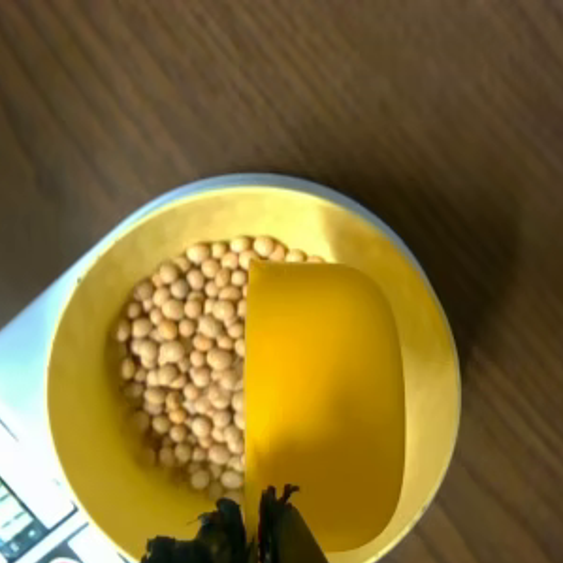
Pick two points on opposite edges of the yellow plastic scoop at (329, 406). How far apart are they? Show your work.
True span ≈ 3.2 cm
Opposite edges: (245, 406), (403, 406)
Span in pixels = 403 - 245 = 158 px
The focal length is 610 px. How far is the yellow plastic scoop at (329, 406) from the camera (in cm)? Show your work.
Distance = focal length · true span / span in pixels = 610 · 3.2 / 158 = 12.4 cm
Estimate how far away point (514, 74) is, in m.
0.244
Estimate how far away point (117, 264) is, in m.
0.180
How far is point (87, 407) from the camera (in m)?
0.192
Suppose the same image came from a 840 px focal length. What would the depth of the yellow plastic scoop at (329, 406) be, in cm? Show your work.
Distance = focal length · true span / span in pixels = 840 · 3.2 / 158 = 17.0 cm
